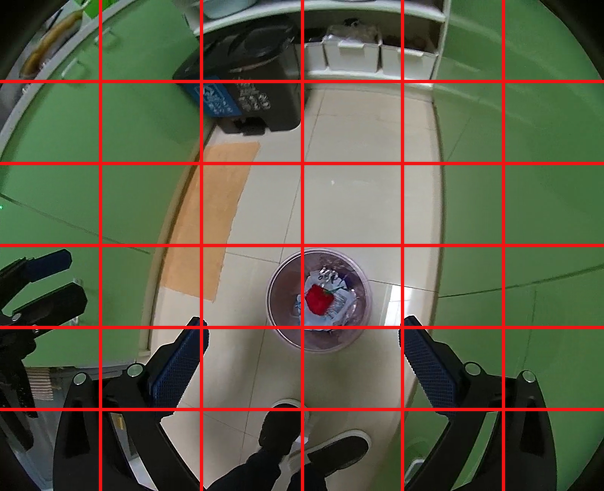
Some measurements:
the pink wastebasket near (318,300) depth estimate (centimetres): 54.1
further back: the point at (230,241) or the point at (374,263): point at (230,241)
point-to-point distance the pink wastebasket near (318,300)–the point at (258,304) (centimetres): 22.4
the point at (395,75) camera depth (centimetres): 66.0
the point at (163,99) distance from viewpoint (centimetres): 55.7
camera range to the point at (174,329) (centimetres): 72.4
